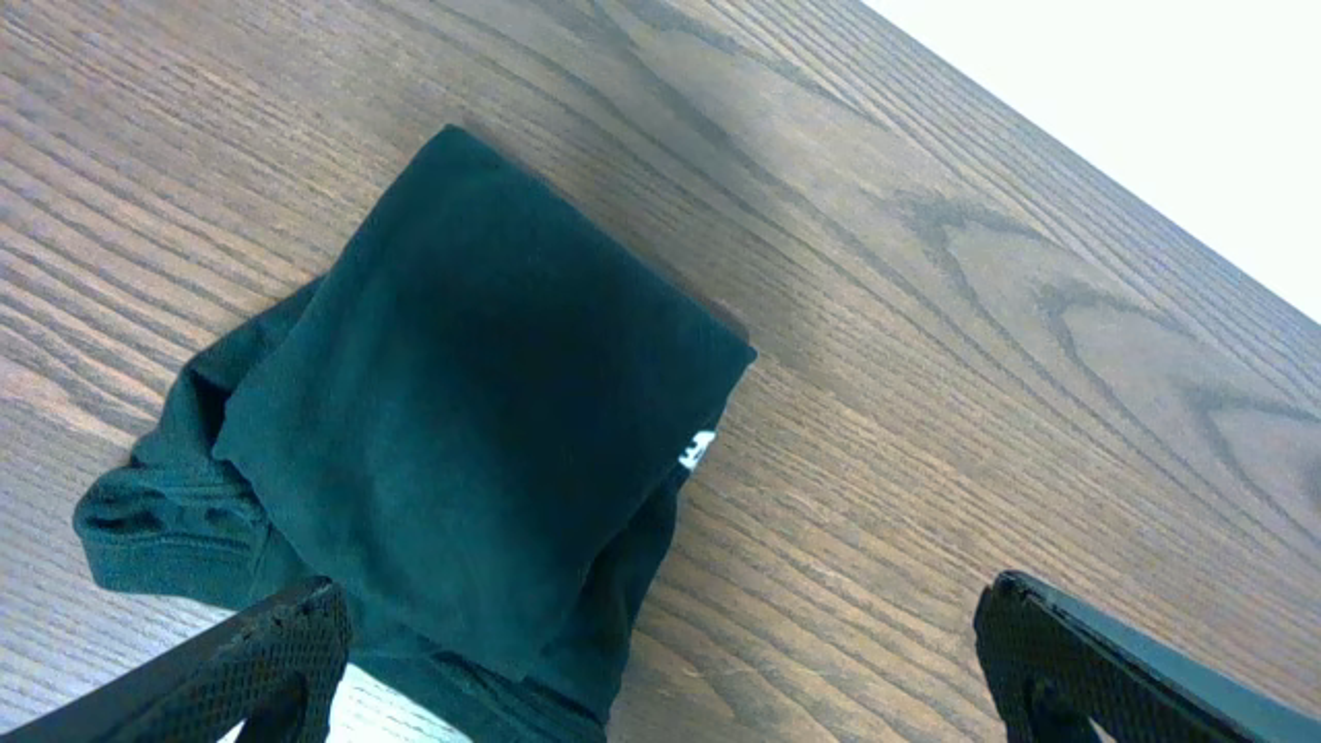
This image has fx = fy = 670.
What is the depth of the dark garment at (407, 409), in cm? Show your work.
Actual size ≈ 16.9 cm
Edges: (228, 336), (673, 519)
Size in the image = √((673 − 228)² + (519 − 336)²) = 481 px
Distance from the camera = focal length × actual size ÷ size in the image = 670 × 16.9 ÷ 481 = 23.5 cm
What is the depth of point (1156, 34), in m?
0.300
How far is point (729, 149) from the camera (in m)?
0.318
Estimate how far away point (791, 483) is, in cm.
29.4
